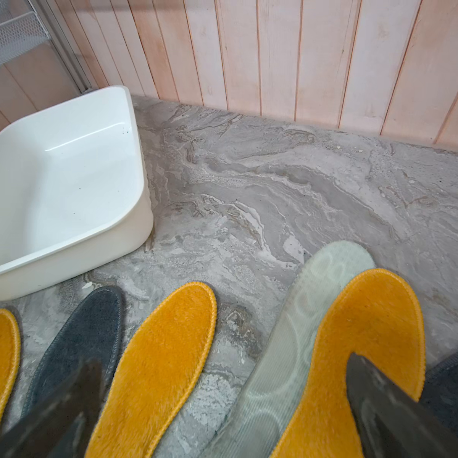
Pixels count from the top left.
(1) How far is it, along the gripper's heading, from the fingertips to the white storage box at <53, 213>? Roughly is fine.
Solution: 12 inches.
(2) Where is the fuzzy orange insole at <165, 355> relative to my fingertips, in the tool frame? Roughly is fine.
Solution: 2 inches to the left / 5 inches down / 4 inches forward.
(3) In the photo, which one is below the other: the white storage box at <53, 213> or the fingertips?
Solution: The fingertips.
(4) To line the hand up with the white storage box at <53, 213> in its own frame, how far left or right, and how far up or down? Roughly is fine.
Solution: 11 inches to the left / 3 inches down.
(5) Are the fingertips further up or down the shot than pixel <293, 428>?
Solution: Up.
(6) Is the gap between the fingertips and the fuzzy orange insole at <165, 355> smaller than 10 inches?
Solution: Yep.
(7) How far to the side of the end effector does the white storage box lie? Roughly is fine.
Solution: 11 inches to the left.
